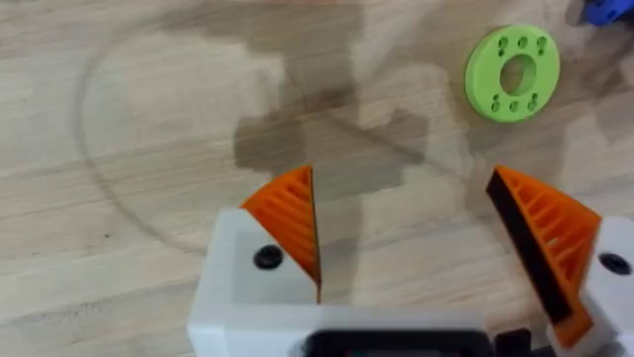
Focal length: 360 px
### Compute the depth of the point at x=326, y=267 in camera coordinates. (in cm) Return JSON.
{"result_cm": 38.4}

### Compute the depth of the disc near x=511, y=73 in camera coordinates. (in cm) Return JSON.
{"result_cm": 35.4}

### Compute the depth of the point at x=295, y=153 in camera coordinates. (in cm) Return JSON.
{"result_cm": 35.0}

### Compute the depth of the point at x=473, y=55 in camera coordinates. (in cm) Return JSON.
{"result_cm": 34.1}

